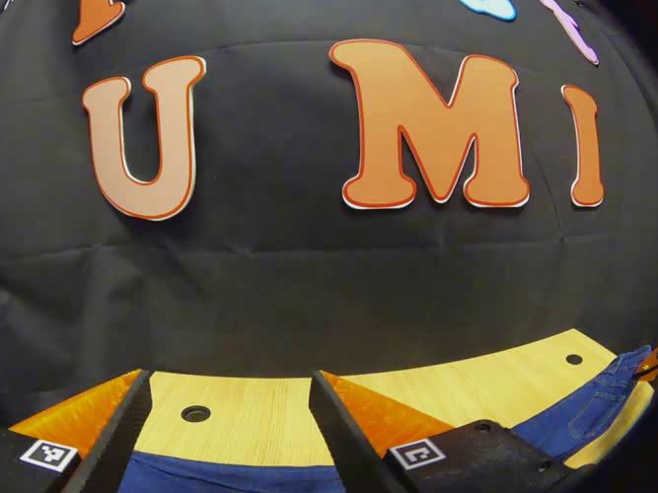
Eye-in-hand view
How far from the spot at (x=308, y=446) is the spot at (x=337, y=138)? [cm]

56

Compute the norm of the vector from the spot at (x=25, y=257) to the spot at (x=101, y=365). [cm]

33

Depth order question: does the spot at (x=25, y=257) come after the spot at (x=101, y=365) going away from the camera? (yes/no)

no

Who's closer to the camera, the spot at (x=405, y=184) or the spot at (x=467, y=253)?

spot at (x=405, y=184)

Is it the case that the spot at (x=429, y=392) lies farther from the camera than the spot at (x=308, y=446)? (yes/no)

yes

The spot at (x=337, y=138) — depth? [cm]

47

Using depth, how far is the spot at (x=405, y=184) from the spot at (x=467, y=253)? [cm]

21

